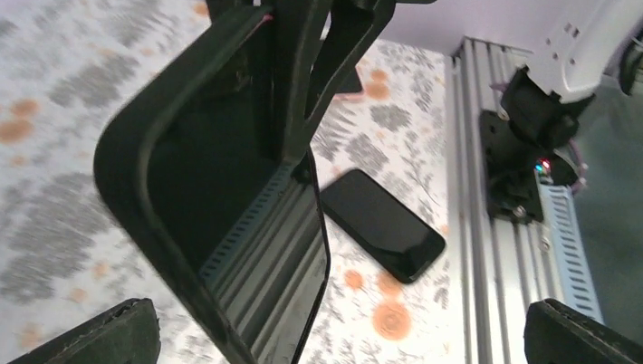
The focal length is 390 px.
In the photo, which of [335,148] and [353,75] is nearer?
[335,148]

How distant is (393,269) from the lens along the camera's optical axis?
421 mm

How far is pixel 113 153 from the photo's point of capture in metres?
0.074

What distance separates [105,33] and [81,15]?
0.062 metres

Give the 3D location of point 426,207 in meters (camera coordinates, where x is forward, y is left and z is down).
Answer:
(0.486, -0.131, 0.032)

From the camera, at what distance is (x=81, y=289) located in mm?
379

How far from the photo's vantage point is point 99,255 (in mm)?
401

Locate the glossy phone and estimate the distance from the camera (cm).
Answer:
(266, 261), 13.0 cm

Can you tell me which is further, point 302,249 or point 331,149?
point 331,149

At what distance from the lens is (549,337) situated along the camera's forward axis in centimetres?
8.2

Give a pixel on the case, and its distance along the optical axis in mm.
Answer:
[144,198], 75 mm

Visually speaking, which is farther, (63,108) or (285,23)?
(63,108)

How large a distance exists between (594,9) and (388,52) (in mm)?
366

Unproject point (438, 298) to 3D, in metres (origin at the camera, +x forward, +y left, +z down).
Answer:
(0.414, -0.125, 0.124)

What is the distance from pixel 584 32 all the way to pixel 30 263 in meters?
0.577

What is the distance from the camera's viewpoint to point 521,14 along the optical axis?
2.255 ft

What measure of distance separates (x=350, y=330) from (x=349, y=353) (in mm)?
21

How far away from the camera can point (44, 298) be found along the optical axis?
0.371 m

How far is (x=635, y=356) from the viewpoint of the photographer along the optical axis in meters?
0.062
